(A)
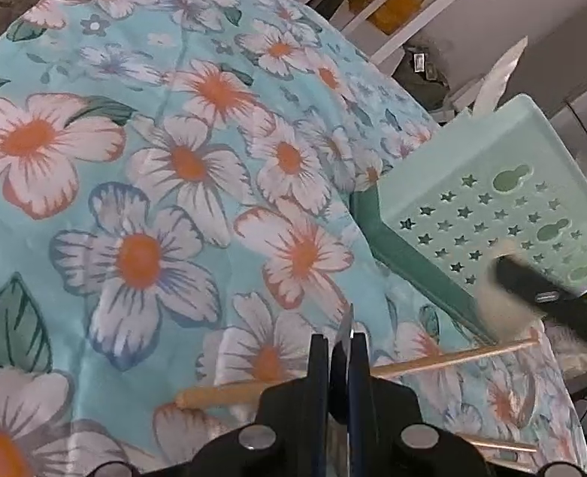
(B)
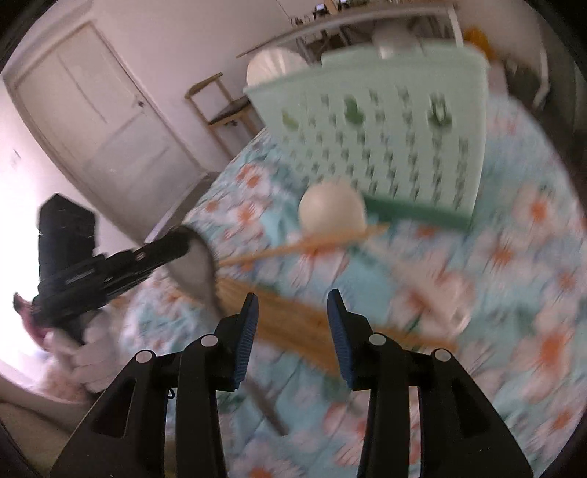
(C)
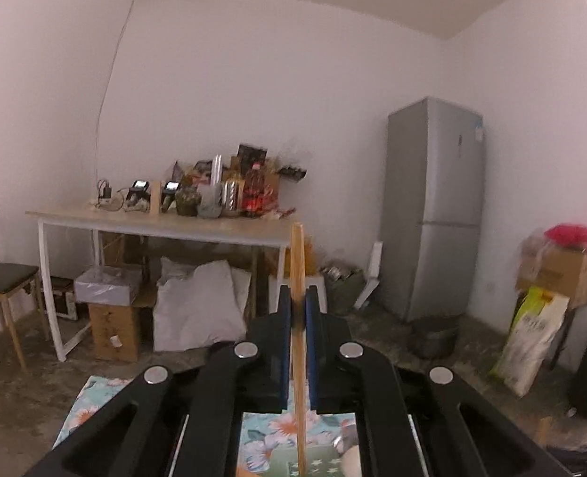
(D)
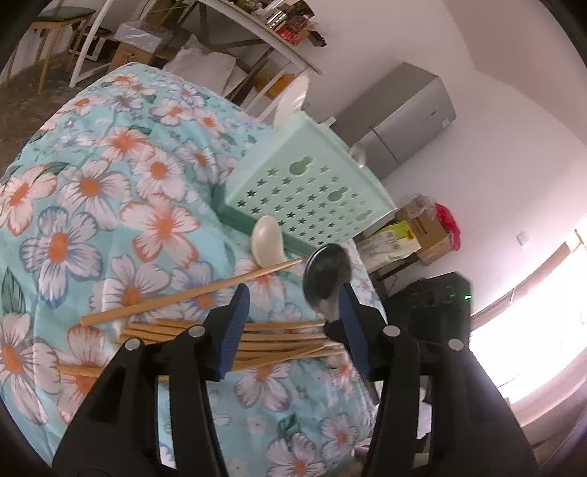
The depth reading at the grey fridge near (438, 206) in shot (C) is 184.1cm.
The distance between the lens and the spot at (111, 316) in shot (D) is 10.1cm.
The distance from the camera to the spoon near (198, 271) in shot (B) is 18.0cm.
